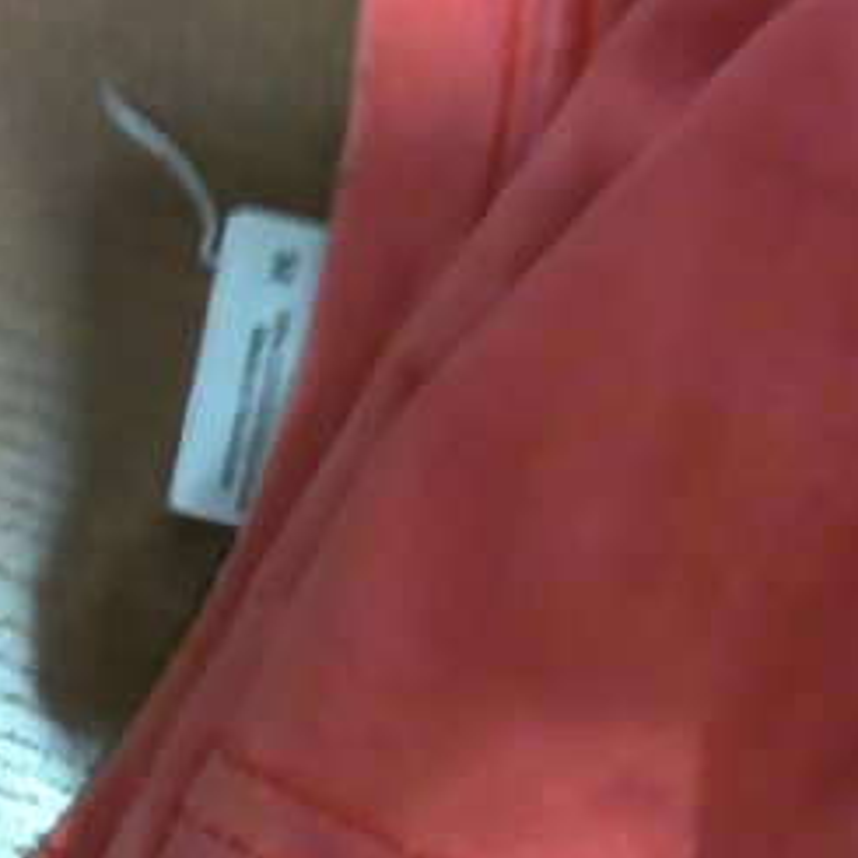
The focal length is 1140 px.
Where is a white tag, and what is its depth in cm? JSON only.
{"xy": [274, 246], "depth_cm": 11.7}
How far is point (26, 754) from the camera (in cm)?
13.2
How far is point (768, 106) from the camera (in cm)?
9.8
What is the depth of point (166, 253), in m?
0.118
